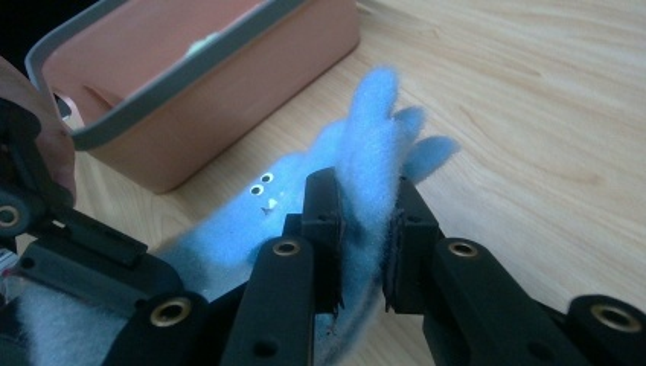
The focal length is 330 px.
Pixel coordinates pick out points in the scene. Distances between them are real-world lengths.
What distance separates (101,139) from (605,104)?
33.1cm

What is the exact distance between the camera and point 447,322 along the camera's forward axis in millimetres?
63

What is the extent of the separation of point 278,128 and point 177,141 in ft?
0.269

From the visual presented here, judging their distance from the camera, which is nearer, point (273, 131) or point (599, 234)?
point (599, 234)

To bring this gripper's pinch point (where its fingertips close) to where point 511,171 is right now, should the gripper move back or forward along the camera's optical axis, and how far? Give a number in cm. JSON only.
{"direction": "forward", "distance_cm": 9.8}

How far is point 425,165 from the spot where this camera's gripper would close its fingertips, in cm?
3.4

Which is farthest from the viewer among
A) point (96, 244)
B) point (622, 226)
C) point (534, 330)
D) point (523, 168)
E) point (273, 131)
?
point (273, 131)

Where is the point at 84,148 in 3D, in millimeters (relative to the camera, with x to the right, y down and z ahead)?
(-154, -22, 212)

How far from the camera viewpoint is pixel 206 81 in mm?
236

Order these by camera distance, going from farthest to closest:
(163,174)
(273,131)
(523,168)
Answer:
(273,131)
(163,174)
(523,168)

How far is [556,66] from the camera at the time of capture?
245 millimetres

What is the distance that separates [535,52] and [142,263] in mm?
300

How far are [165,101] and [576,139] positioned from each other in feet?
0.886

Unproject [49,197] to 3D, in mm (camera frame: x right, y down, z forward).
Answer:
(-74, 4, 89)

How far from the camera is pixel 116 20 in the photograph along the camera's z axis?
0.335 metres

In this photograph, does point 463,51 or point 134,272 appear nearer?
point 134,272

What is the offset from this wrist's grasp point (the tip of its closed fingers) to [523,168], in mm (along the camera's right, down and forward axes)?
(119, -16, 97)

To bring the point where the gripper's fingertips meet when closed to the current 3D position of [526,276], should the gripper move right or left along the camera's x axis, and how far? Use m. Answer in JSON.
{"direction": "right", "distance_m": 0.100}

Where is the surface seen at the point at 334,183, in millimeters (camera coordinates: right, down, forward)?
(3, 0, 92)

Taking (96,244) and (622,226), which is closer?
(96,244)

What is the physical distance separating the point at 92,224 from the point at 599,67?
1.018 ft

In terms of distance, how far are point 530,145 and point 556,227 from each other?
0.059 m

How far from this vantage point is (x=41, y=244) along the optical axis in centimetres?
8.5

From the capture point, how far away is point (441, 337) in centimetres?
6.6

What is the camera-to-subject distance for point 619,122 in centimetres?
20.8

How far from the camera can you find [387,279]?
0.269 ft

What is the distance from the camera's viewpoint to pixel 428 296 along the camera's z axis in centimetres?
7.2
